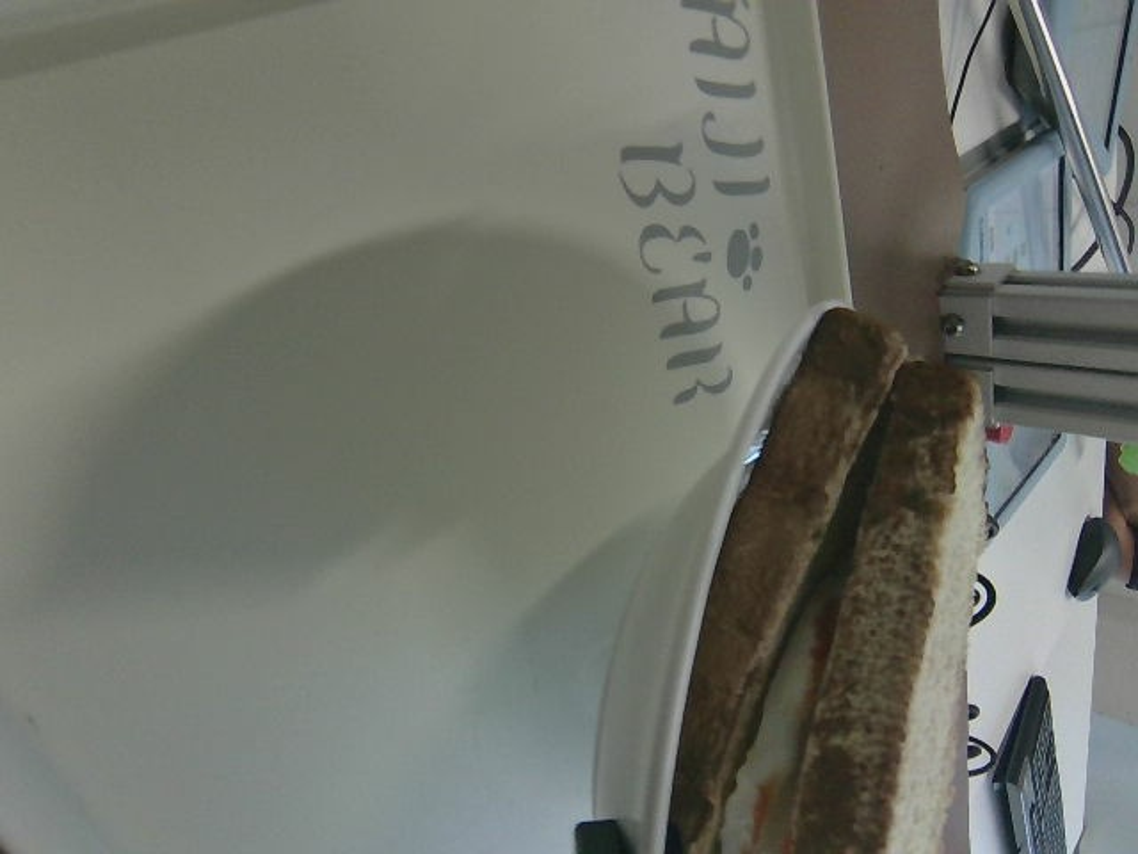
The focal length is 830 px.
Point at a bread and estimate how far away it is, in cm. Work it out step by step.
Position in the image: (779, 529)
Edges: (671, 817), (877, 323)
Apparent size = √((877 - 671)² + (817 - 323)²) = 535 px
Real size ≈ 9.6 cm
Distance = focal length × real size / apparent size = 830 × 9.6 / 535 = 14.9 cm
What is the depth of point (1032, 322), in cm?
34.4
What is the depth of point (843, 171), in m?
0.293
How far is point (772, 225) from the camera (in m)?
0.266
